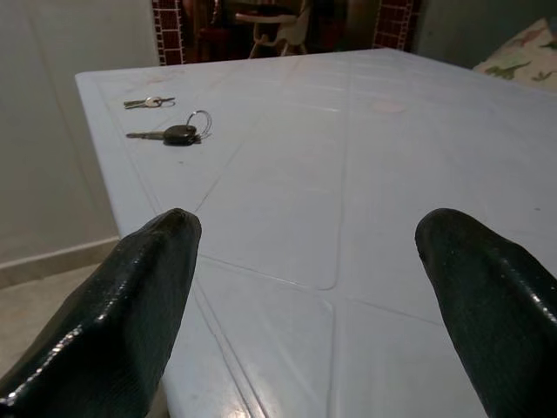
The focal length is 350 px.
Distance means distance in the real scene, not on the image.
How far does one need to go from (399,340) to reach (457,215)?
11.1 cm

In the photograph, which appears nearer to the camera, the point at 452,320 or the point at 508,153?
the point at 452,320

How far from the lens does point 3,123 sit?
0.922 m

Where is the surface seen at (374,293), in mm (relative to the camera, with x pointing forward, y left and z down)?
(205, -56, 53)

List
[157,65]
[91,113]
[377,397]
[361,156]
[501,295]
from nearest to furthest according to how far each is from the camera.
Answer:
1. [501,295]
2. [377,397]
3. [361,156]
4. [91,113]
5. [157,65]

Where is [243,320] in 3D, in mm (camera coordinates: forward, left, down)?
(186, 19, 62)

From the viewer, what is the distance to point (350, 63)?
78.1 cm

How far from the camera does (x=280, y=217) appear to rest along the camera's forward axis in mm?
267

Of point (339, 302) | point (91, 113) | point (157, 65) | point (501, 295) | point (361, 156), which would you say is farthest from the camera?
point (157, 65)

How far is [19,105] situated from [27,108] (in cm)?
1.7

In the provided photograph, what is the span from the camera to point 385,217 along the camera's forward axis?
27.3 cm

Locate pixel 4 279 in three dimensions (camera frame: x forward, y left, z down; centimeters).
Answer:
(108.4, 84.6, 23.9)

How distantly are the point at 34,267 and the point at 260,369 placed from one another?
122.2 centimetres

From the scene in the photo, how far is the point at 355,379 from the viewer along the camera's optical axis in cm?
16.0

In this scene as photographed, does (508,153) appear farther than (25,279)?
No

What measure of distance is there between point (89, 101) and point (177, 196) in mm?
303

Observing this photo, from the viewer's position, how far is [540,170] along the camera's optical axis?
0.360 metres

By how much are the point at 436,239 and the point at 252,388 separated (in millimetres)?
109

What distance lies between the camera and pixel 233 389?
0.505ft

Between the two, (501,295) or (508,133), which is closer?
(501,295)

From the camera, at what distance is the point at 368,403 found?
0.493ft

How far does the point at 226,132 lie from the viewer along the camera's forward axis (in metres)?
0.402

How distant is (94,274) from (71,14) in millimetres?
1078
